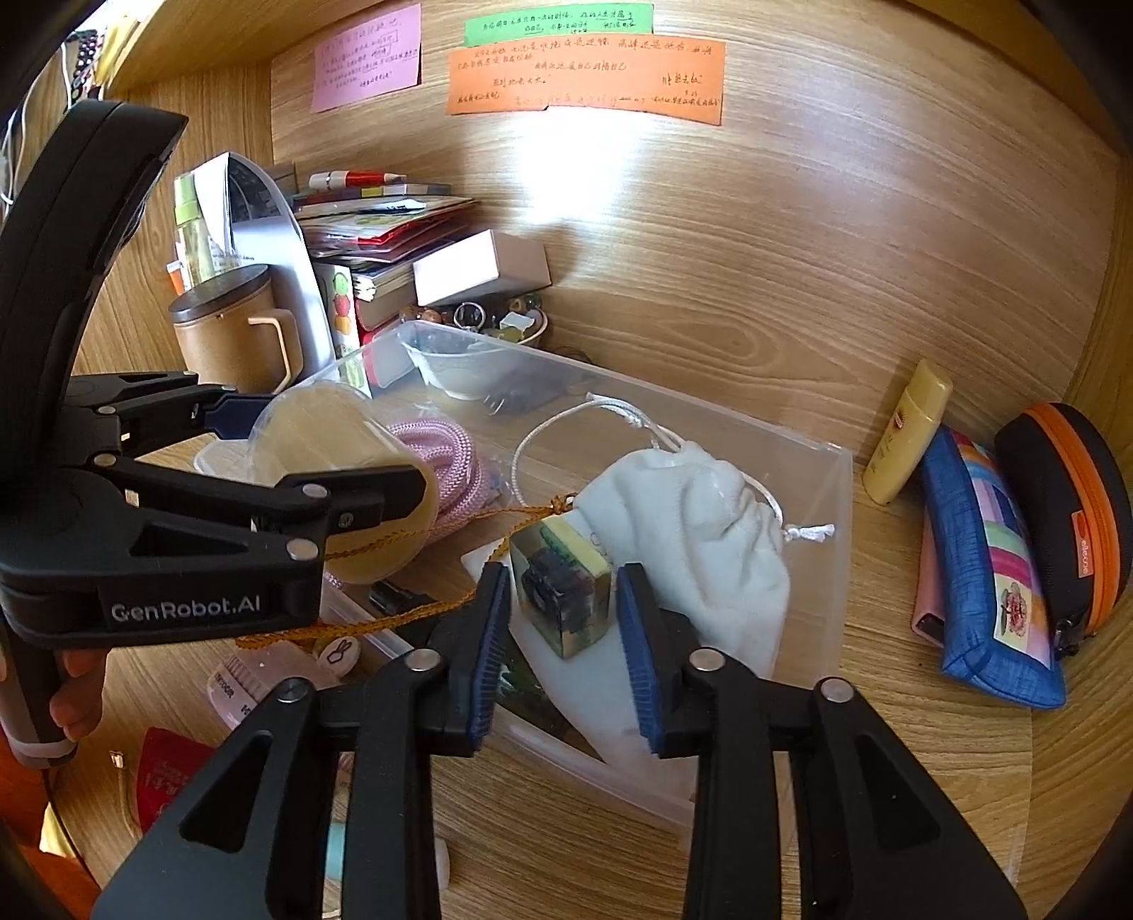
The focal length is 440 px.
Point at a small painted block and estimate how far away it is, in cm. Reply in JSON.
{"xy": [562, 602], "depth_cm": 10.5}
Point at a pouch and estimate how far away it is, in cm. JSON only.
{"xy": [700, 524], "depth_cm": 11.6}
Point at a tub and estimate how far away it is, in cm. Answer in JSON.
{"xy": [332, 439], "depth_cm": 13.7}
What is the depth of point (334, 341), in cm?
29.2
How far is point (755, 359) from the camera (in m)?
0.28
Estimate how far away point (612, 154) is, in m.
0.24
